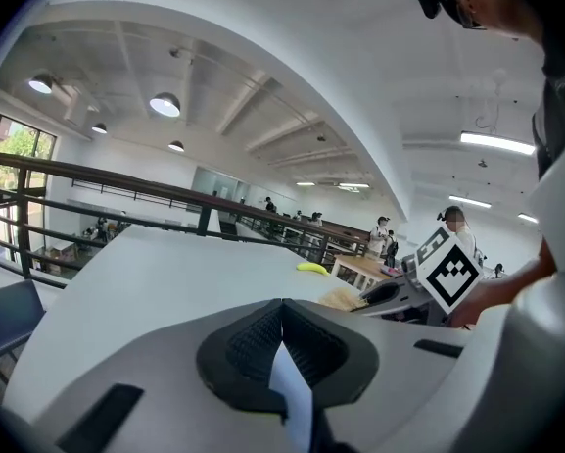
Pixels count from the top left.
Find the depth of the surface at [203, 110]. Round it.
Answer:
roughly 149 in
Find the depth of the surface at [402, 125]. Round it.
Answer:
roughly 90 in
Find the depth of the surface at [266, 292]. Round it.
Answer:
roughly 18 in
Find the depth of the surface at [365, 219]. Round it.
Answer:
roughly 203 in
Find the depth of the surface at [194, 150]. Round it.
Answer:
roughly 196 in
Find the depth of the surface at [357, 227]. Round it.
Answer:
roughly 208 in
